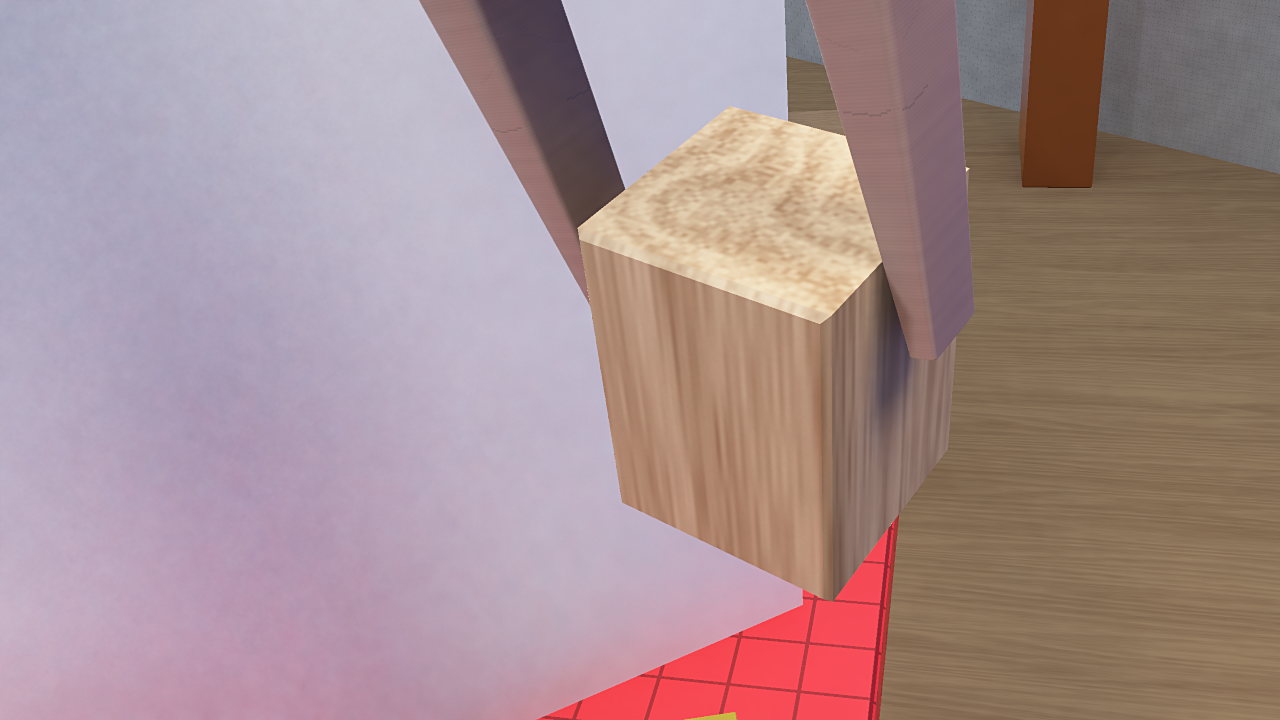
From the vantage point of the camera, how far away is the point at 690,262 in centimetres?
18.0

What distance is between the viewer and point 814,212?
0.611 feet

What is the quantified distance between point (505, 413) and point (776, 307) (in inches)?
8.37

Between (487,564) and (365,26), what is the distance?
0.560 ft

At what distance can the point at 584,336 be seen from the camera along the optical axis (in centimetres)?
37.7

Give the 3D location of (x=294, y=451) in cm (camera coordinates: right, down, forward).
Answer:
(-9.6, 2.5, 34.7)

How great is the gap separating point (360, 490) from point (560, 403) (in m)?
0.065

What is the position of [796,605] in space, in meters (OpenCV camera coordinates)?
(0.059, 0.092, 0.469)

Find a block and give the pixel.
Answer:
(760, 352)

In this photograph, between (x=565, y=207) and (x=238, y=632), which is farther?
(x=238, y=632)

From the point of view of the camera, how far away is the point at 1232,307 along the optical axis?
2239mm

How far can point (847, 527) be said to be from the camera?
199 millimetres

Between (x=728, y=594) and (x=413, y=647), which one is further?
(x=728, y=594)

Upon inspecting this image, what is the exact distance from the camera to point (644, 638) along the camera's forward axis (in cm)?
43.9

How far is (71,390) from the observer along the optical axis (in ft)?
1.022

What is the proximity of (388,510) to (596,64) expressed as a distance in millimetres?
143

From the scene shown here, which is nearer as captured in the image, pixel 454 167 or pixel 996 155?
pixel 454 167

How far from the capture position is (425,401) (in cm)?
36.0
